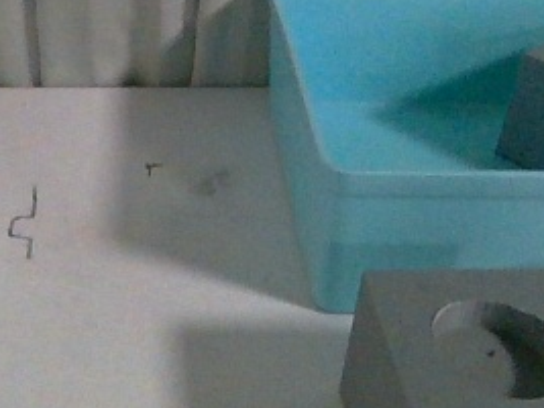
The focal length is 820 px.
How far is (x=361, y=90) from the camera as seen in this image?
2.106ft

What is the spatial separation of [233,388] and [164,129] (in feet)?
0.768

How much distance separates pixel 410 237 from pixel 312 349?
79mm

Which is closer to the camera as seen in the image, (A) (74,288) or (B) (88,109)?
(A) (74,288)

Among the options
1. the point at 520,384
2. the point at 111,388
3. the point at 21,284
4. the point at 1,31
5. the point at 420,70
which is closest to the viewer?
the point at 520,384

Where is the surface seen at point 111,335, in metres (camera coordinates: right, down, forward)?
(-0.086, 0.070, 0.439)

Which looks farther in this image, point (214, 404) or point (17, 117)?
point (17, 117)

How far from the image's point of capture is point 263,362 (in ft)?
1.442

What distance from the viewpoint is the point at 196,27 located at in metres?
0.611

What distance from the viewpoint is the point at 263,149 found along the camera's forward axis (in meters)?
0.587

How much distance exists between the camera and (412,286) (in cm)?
37.4

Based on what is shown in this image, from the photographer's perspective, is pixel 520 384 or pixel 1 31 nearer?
pixel 520 384

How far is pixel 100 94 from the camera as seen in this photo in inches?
24.60

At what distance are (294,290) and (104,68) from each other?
255mm

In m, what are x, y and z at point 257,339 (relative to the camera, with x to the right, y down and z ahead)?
(-0.009, 0.071, 0.450)

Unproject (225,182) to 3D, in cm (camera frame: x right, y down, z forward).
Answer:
(-3.2, -1.5, 55.2)

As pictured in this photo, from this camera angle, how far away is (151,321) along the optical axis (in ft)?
1.479

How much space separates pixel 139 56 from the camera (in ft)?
2.060

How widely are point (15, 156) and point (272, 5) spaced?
8.12 inches

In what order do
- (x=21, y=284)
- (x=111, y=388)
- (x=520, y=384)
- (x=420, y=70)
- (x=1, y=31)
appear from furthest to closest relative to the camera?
(x=420, y=70), (x=1, y=31), (x=21, y=284), (x=111, y=388), (x=520, y=384)

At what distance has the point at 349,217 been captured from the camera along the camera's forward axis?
418 mm

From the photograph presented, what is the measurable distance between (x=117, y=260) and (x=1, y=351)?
92mm

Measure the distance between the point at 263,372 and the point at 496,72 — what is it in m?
0.333
